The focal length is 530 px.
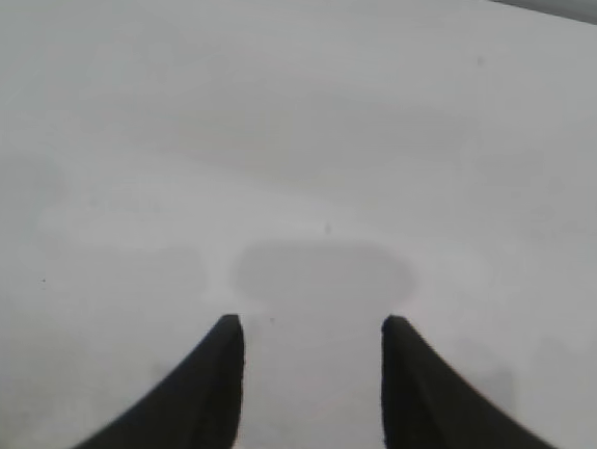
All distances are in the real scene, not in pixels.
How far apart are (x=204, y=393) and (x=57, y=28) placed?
12.21 inches

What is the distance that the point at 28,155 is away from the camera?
30.9 cm

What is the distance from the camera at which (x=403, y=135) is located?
0.983ft

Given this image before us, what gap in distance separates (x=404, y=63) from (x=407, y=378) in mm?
253

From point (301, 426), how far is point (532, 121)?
20.8cm

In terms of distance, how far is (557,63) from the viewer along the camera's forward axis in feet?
1.021

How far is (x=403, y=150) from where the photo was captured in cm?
29.7

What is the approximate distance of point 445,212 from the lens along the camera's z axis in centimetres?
28.9

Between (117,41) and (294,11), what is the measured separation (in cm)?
10.8

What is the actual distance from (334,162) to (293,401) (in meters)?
0.129

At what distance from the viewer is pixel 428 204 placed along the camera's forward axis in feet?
0.952

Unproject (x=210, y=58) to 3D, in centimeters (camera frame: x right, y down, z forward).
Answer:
(-5.2, -9.9, 31.8)

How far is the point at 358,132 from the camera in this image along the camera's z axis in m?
0.301

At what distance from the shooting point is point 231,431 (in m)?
0.109

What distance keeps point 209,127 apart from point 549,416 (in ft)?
0.770

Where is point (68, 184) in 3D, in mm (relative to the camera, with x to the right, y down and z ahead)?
(-129, -23, 304)

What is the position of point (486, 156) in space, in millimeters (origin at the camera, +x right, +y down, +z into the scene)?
(105, -38, 294)

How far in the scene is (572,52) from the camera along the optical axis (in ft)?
1.030
